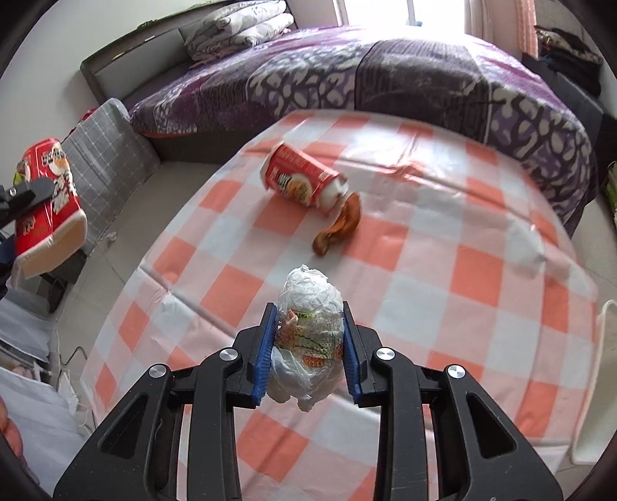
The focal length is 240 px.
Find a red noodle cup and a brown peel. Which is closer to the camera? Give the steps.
Red noodle cup: at (301, 181), depth: about 25.0 cm
Brown peel: at (339, 227), depth: about 22.7 cm
Comparison: 22.7 < 25.0
Closer: brown peel
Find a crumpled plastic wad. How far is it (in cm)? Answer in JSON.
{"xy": [311, 320], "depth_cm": 9.7}
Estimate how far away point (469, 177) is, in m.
0.244
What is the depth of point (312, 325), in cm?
9.7
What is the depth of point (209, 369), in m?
0.068
